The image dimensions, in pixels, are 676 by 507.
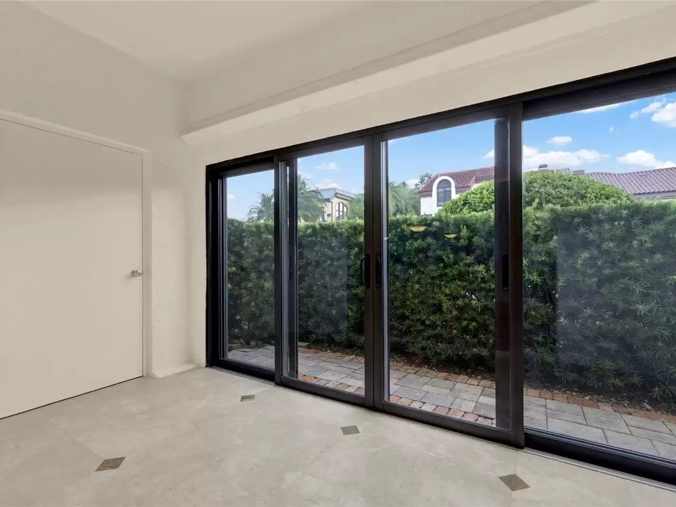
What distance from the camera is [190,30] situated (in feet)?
8.06

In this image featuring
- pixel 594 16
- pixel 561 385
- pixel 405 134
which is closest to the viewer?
pixel 594 16

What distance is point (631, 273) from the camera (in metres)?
1.70

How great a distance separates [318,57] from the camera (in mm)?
2362

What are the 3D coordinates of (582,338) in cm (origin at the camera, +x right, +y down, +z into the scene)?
(139, 48, 183)

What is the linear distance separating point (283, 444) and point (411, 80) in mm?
2383

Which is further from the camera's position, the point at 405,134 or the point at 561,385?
the point at 405,134

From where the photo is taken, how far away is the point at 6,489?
1.63m

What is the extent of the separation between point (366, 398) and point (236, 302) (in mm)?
1657

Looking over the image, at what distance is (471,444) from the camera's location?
1939 mm

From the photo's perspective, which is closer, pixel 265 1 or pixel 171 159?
pixel 265 1

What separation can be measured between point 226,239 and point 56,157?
144 centimetres

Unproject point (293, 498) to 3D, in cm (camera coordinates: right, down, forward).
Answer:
(-20, 112, 153)

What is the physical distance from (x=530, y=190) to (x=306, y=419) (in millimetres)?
2063

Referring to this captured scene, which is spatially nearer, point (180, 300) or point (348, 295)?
point (348, 295)

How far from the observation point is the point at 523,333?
1938 mm

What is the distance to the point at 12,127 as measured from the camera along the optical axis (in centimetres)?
240

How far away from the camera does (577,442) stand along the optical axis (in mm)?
1797

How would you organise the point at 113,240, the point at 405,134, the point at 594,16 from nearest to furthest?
the point at 594,16
the point at 405,134
the point at 113,240

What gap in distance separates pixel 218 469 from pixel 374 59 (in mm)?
2530

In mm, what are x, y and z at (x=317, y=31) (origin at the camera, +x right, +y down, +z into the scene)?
(-141, -1579, 2372)

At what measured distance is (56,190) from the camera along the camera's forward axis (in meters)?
2.60

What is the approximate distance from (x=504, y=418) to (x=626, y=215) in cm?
133
